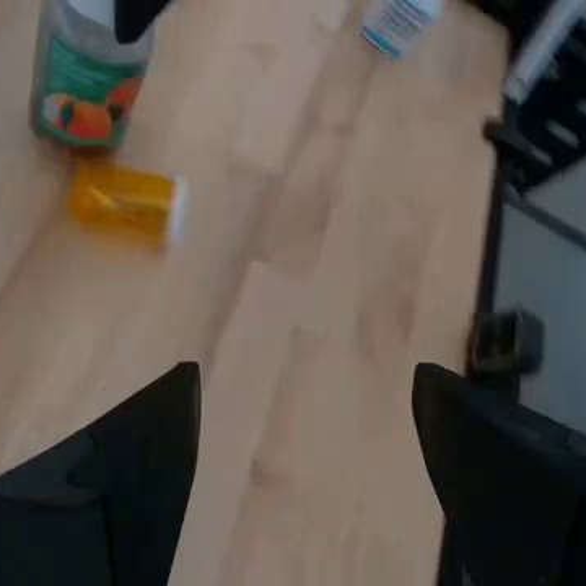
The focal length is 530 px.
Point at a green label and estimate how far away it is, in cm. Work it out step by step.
Location: (90, 87)
Opposite edges: (44, 84), (129, 111)
Size in the image = sqrt((129 - 44)^2 + (111 - 84)^2) = 89 px
Actual size: about 5.1 cm
Depth = focal length * actual size / size in the image = 530 * 5.1 / 89 = 30.4 cm
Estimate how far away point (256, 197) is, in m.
0.41
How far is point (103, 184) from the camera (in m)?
0.33
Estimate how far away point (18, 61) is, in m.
0.37
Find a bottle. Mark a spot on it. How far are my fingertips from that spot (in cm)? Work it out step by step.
Where the fingertips would meet: pixel (314, 390), depth: about 11.0 cm
Bottle: pixel (93, 49), depth: about 28.2 cm
Ahead = object depth - fingertip depth = 28.2 - 11.0 = 17.2 cm
Right of the fingertips: about -10.3 cm
Down from the fingertips: about -15.3 cm
Straight-line distance = sqrt(ahead^2 + right^2 + down^2) = sqrt(17.2^2 + (-10.3)^2 + (-15.3)^2) = 25.2 cm
